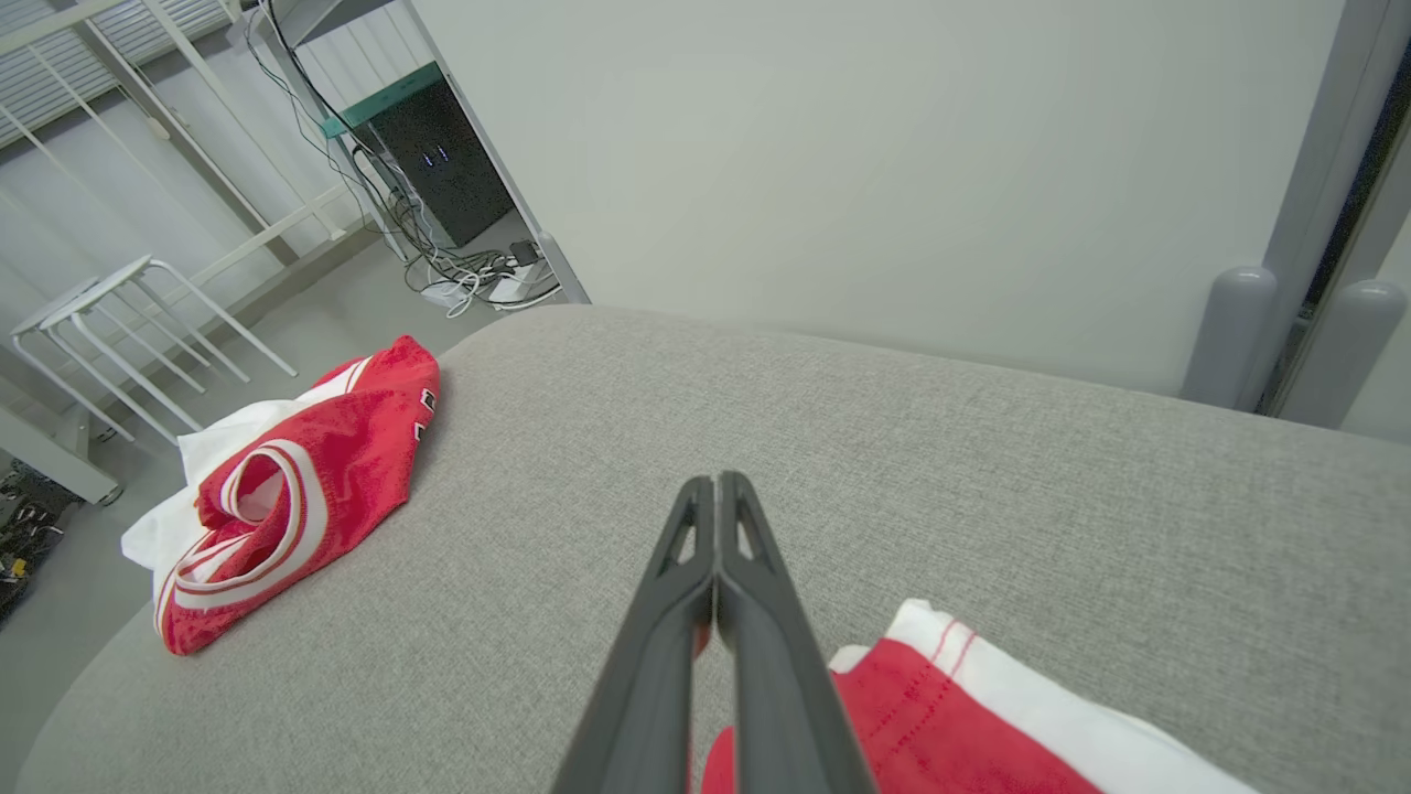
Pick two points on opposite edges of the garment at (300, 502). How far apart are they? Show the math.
True size: about 7.5 cm
Opposite edges: (251, 442), (342, 553)
Size in the image = sqrt((342 - 251)^2 + (553 - 442)^2) = 144 px
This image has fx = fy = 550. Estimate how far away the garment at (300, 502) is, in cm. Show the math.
Distance from the camera = focal length * true size / size in the image = 550 * 7.5 / 144 = 28.6 cm
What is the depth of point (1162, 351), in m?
0.461
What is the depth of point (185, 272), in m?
1.922
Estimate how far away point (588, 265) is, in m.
0.968
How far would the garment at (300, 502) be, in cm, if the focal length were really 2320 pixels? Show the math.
Distance from the camera = focal length * true size / size in the image = 2320 * 7.5 / 144 = 120.8 cm
